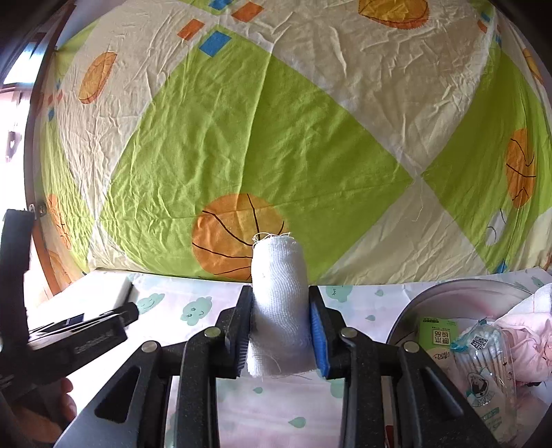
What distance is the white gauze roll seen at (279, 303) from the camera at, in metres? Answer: about 0.10 metres
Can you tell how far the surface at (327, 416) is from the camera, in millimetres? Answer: about 125 millimetres
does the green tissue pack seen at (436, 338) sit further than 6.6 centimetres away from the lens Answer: yes
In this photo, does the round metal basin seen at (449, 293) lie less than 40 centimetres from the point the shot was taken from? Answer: yes
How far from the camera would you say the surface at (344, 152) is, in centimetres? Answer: about 23 centimetres
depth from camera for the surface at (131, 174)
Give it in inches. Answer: about 11 inches
